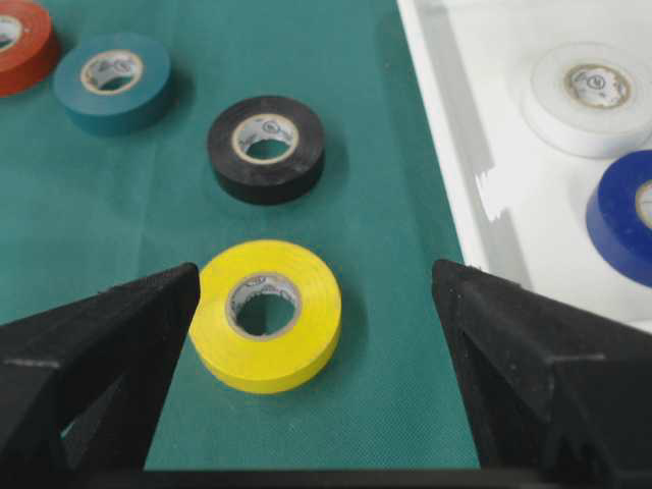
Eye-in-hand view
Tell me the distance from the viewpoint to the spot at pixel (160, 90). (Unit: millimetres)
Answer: 423 millimetres
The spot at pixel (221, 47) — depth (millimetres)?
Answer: 464 millimetres
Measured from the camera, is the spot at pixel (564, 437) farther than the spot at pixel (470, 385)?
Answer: No
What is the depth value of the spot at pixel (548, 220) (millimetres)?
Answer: 364 millimetres
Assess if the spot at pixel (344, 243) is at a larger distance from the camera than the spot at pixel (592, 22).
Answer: No
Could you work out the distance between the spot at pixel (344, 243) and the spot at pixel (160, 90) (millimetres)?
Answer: 153 millimetres
